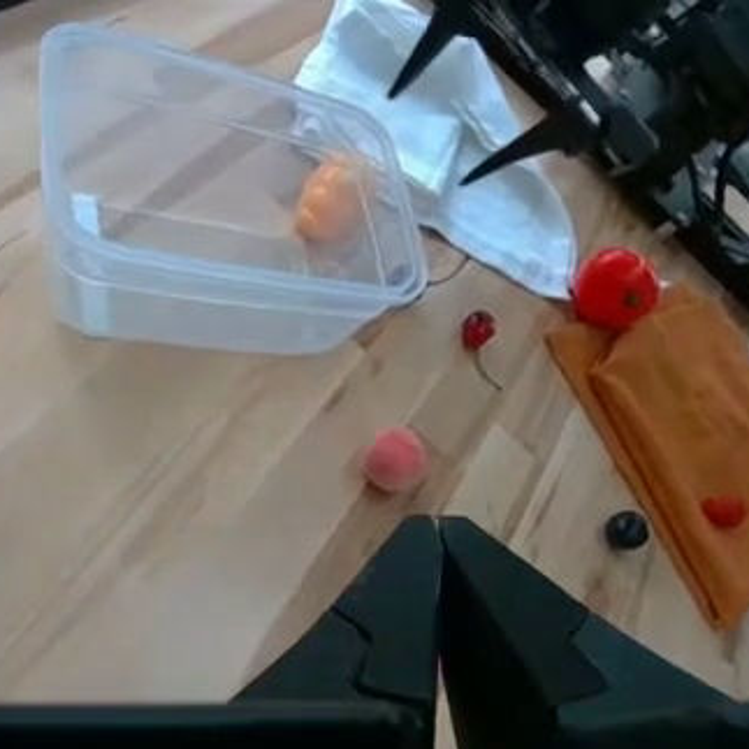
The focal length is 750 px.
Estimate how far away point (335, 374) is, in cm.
41.7
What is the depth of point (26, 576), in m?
0.294
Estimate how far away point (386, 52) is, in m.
0.560
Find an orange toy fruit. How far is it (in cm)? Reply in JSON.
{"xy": [325, 212], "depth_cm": 42.4}
